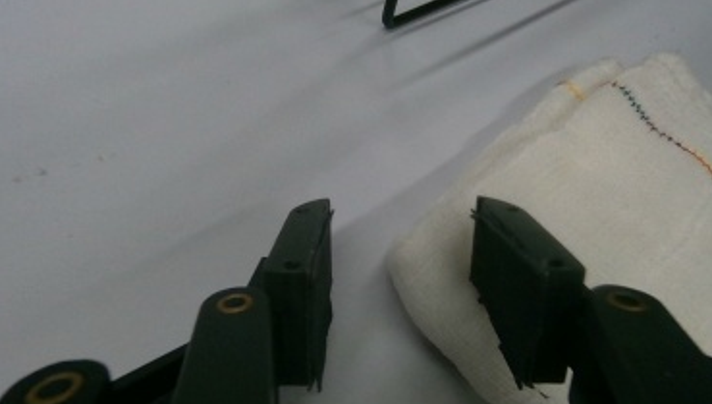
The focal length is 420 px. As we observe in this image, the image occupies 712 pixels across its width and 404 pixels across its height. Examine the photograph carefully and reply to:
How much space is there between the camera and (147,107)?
0.13 meters

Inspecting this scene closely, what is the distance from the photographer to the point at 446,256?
0.297 ft

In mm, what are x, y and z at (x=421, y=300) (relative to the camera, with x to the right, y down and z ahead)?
(15, 22, 93)

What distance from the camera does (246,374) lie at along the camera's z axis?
0.05 metres

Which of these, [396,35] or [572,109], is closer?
[572,109]

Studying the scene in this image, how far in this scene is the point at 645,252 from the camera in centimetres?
11.0

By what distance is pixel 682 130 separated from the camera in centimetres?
14.0

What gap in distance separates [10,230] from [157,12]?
8.9 cm

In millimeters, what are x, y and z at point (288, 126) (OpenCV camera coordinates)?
(-22, -24, 137)

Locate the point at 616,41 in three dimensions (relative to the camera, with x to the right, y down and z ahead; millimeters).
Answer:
(119, -73, 190)

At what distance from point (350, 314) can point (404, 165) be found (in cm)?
5.2

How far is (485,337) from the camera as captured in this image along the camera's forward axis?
3.43 inches

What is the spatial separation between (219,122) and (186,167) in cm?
1.9

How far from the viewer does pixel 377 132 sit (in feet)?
0.47

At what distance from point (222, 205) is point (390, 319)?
5.7cm

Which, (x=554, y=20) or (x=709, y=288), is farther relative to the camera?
(x=554, y=20)

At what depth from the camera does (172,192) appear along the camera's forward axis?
120 mm

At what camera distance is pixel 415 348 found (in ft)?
0.36

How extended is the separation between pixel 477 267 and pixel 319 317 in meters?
0.04

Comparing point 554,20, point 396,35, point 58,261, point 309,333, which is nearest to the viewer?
point 309,333

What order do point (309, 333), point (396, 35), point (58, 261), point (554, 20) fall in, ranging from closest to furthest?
1. point (309, 333)
2. point (58, 261)
3. point (396, 35)
4. point (554, 20)

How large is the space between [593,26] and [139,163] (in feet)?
0.65

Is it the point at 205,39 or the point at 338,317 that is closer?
the point at 338,317
